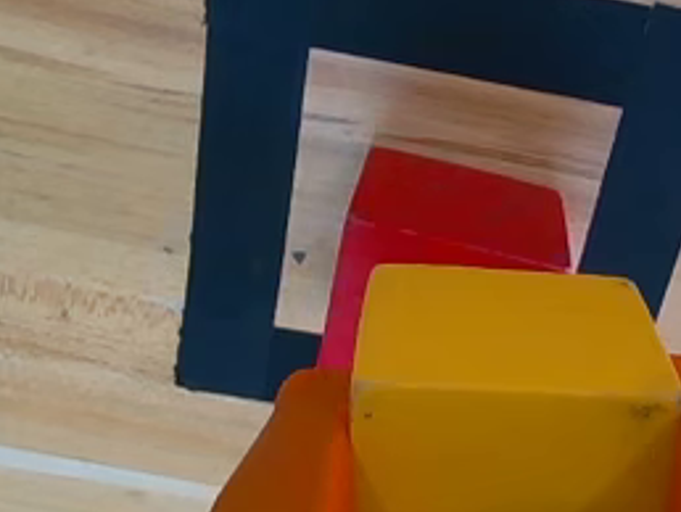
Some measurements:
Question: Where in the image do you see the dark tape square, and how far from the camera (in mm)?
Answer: (252, 157), 216 millimeters

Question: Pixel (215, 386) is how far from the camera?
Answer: About 240 millimeters.

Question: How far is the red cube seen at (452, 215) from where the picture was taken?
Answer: About 185 millimeters.

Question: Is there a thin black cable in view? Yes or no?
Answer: No.

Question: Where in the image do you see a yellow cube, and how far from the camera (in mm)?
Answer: (508, 439), 124 millimeters

